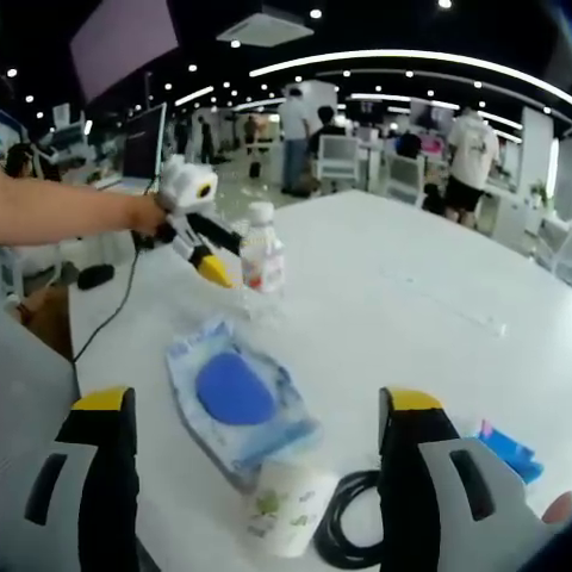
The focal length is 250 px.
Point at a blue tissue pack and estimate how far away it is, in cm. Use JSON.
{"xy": [242, 408], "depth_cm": 25.3}
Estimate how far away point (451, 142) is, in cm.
162.7
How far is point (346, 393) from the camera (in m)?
0.268
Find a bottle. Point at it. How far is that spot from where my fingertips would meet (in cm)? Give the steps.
Where the fingertips would meet: pixel (275, 384), depth ~ 12.8 cm
Bottle: pixel (263, 271), depth ~ 32.9 cm
Ahead = object depth - fingertip depth = 32.9 - 12.8 = 20.1 cm
Right of the fingertips ~ 0.1 cm
Down from the fingertips ~ -6.9 cm
Straight-line distance = sqrt(ahead**2 + right**2 + down**2) = sqrt(20.1**2 + 0.1**2 + (-6.9)**2) = 21.3 cm
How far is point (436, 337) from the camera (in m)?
0.318
